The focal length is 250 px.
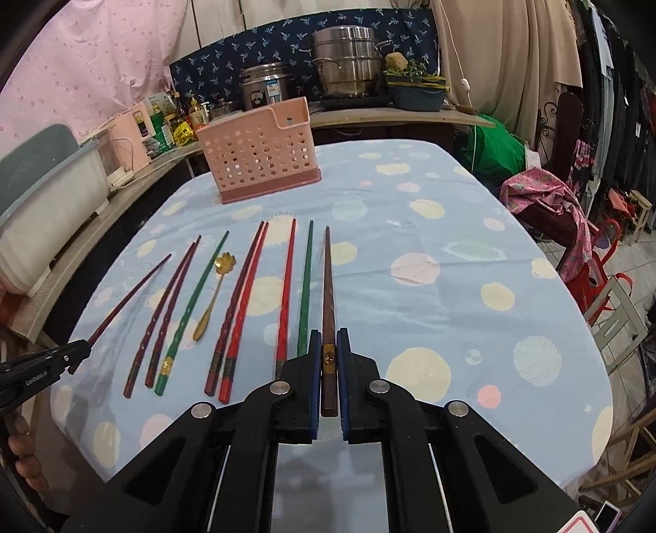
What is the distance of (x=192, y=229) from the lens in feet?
1.23

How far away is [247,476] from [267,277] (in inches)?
9.15

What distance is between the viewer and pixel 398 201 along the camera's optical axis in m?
0.33

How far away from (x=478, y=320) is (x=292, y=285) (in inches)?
6.89

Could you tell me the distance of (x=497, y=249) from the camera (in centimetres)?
23.8

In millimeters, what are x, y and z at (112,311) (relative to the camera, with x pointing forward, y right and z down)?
(259, -309, 51)

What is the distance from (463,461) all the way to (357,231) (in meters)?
0.27

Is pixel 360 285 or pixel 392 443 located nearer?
pixel 392 443

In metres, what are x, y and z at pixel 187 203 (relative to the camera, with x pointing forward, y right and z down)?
(0.468, -0.303, -0.155)

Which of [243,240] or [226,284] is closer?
[226,284]

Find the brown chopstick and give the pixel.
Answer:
(328,287)

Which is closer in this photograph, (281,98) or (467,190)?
(467,190)

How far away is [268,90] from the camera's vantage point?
833 millimetres

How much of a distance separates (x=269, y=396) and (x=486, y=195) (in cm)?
39.7

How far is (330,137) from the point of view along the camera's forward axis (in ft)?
2.63

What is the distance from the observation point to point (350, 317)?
0.21m

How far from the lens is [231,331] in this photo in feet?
0.72

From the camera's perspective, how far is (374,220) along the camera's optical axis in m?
0.30
